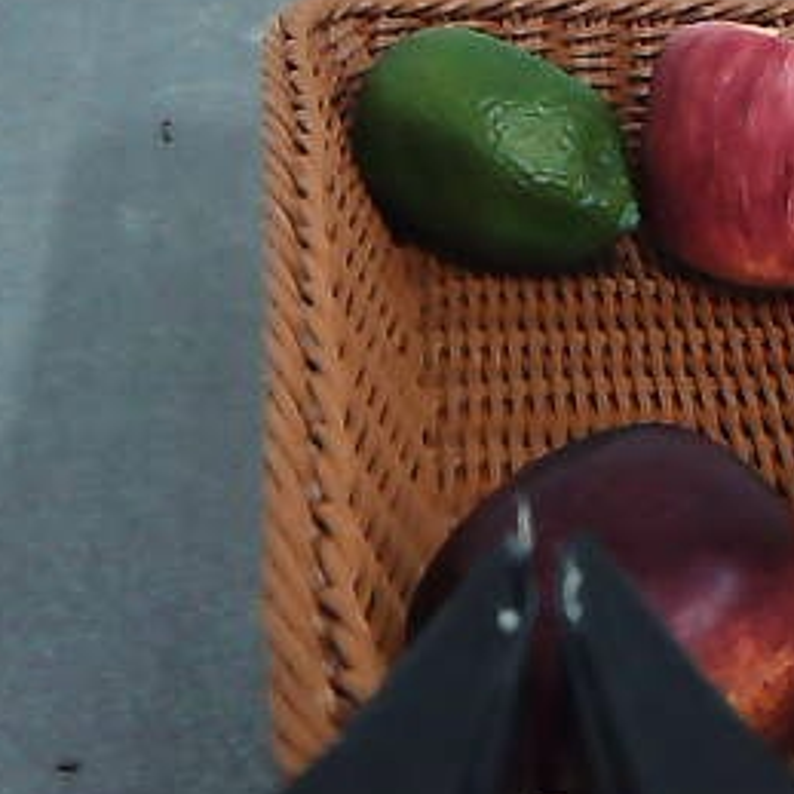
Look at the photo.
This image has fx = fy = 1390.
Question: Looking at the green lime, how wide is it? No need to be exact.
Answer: 6 cm.

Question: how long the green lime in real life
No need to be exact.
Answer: 8 cm.

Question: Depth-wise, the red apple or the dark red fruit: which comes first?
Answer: The dark red fruit.

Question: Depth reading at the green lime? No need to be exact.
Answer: 35 cm.

